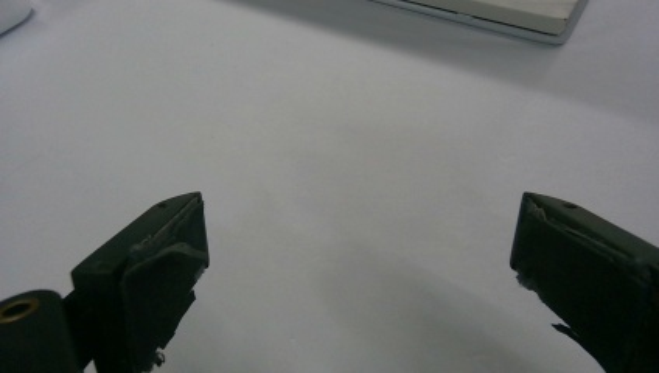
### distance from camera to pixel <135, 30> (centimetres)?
About 26.5 cm.

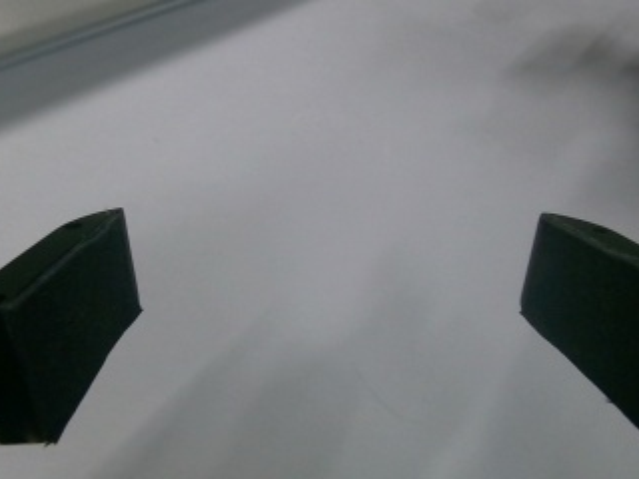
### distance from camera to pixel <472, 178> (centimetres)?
About 20.3 cm.

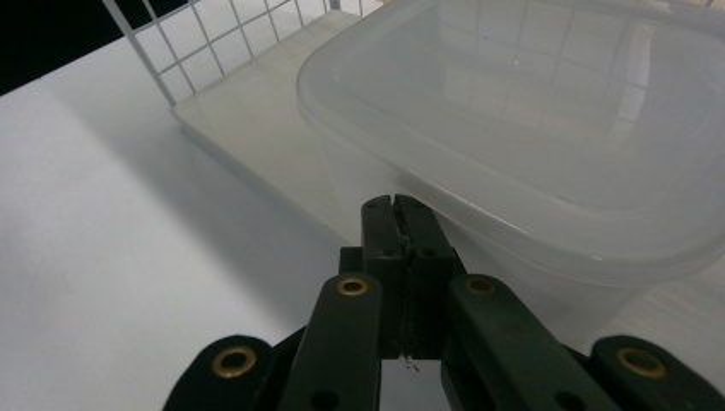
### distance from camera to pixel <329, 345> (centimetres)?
About 5.8 cm.

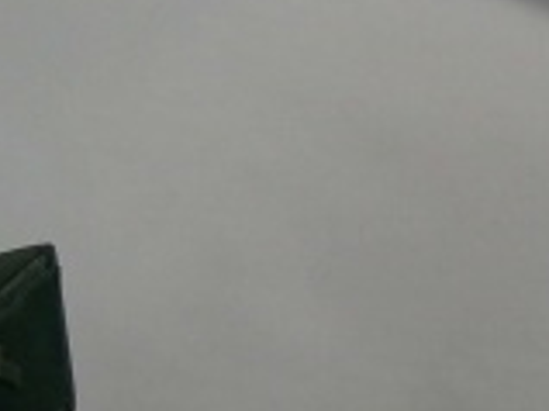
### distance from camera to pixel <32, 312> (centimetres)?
About 8.3 cm.

